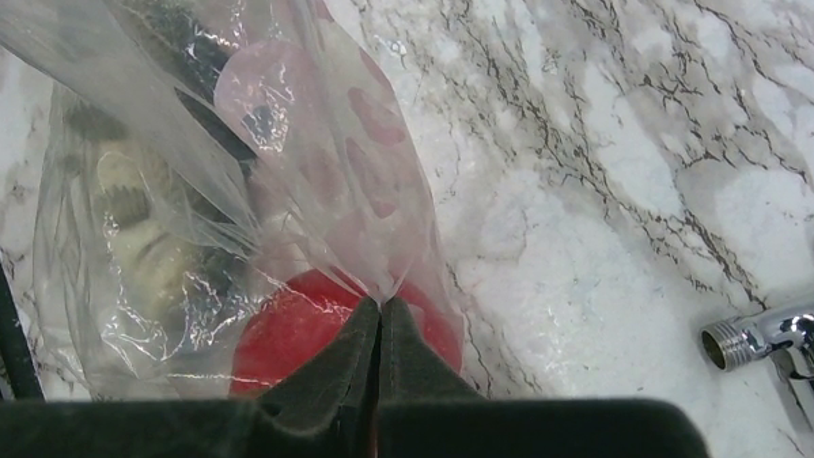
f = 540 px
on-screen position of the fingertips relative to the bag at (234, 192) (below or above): Below.
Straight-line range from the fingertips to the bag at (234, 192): 0.115 metres.
